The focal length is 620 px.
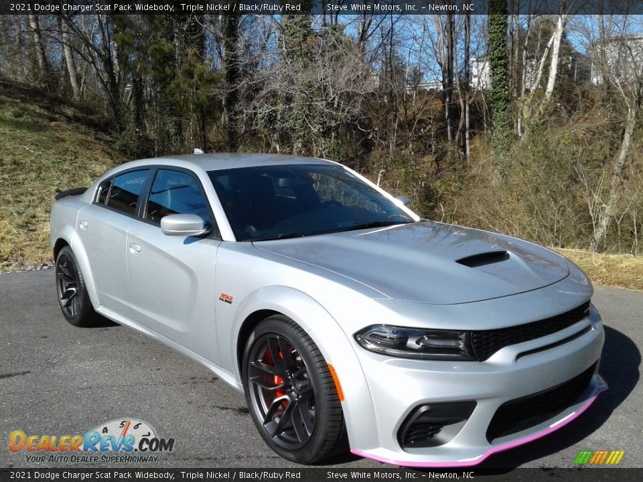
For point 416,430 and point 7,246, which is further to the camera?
point 7,246

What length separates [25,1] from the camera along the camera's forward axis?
22531mm

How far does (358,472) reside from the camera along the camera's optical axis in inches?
118

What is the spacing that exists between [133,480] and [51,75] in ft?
82.9

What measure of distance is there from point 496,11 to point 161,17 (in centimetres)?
1210

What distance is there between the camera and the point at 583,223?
34.9 feet

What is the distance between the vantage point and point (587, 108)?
21.2m

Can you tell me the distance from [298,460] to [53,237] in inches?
148

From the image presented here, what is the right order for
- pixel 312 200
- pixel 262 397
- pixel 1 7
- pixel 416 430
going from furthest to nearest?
pixel 1 7
pixel 312 200
pixel 262 397
pixel 416 430

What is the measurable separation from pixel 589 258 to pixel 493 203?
11.7 feet

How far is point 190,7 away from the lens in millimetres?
20734

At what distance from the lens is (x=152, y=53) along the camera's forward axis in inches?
834

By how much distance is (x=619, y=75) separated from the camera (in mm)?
12570

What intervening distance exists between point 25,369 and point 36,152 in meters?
15.6

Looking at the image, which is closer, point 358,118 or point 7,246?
point 7,246

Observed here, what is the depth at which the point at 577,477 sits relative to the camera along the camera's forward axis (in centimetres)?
290

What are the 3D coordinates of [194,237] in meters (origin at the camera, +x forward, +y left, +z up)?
(3.84, 0.79, 0.02)

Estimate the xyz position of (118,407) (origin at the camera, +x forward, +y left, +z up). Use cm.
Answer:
(379, 125, -102)

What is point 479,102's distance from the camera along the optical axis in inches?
1170

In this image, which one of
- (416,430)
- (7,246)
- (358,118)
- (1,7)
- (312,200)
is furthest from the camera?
(1,7)

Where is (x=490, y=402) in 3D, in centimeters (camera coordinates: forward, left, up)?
(265, -73, -69)

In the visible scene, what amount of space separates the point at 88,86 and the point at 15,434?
2535 centimetres
